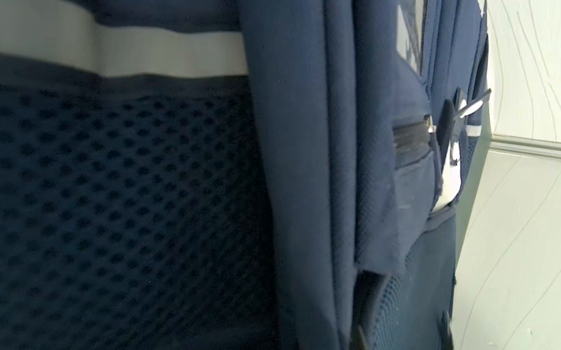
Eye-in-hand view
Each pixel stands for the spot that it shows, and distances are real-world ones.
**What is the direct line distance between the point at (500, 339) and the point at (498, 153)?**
around 416 millimeters

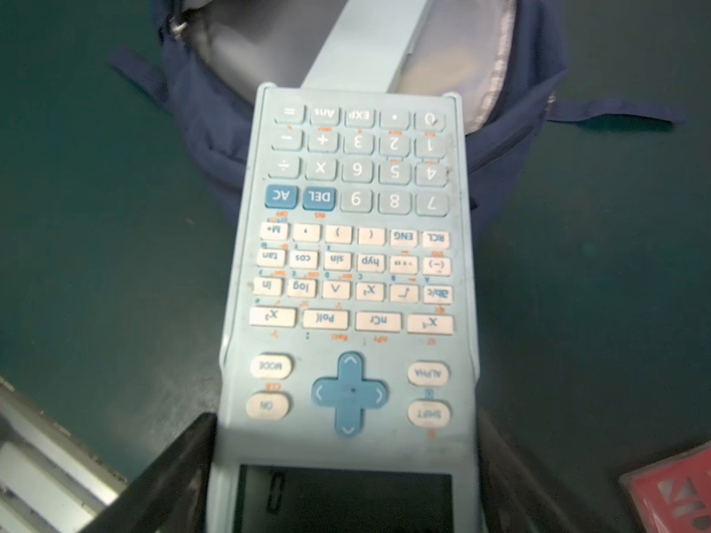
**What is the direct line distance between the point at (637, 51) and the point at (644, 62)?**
around 15 millimeters

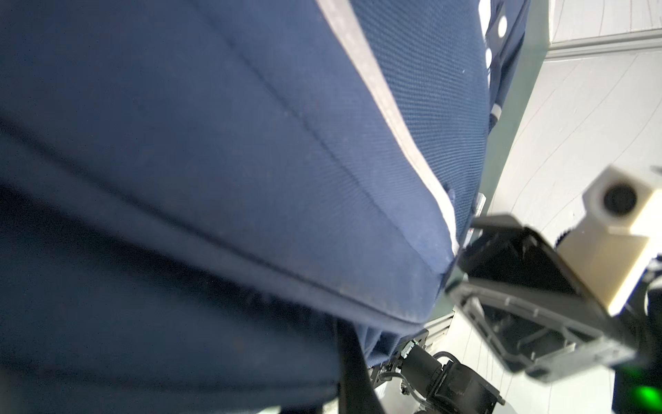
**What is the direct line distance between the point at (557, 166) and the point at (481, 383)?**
around 535 millimeters

